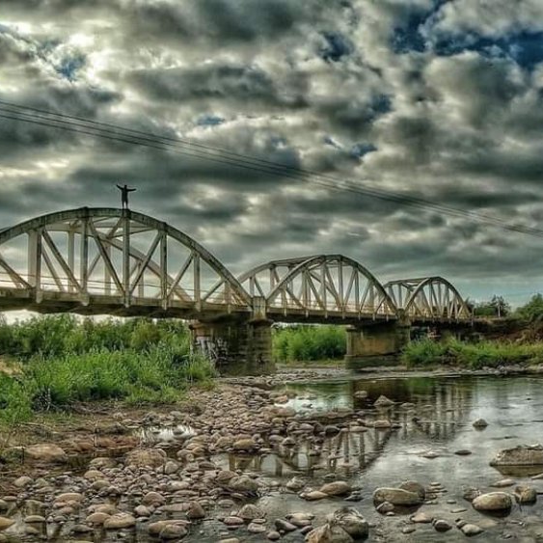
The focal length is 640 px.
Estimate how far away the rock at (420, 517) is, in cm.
684.0
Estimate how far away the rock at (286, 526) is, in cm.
673.2
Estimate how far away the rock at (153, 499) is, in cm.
786.9
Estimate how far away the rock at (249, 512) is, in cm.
723.4
